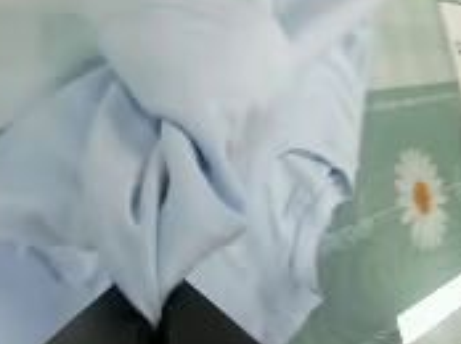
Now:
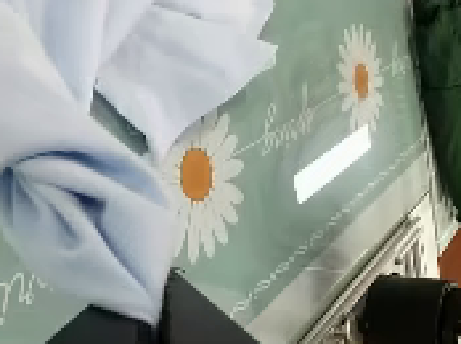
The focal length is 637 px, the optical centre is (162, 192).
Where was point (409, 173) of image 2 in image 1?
out of view
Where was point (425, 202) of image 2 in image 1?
out of view
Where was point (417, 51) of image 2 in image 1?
out of view
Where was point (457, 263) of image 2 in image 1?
out of view
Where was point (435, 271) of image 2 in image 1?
out of view
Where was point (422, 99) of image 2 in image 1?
out of view
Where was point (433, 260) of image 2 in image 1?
out of view
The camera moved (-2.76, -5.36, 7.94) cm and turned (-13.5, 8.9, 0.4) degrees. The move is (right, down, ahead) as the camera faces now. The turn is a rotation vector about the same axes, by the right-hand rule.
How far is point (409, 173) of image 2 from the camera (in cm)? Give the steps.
Same point in image 1: out of view, so can't triangulate
Depth ≈ 79.0 cm
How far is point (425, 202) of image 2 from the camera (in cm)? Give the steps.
Same point in image 1: out of view, so can't triangulate
Depth ≈ 83.6 cm
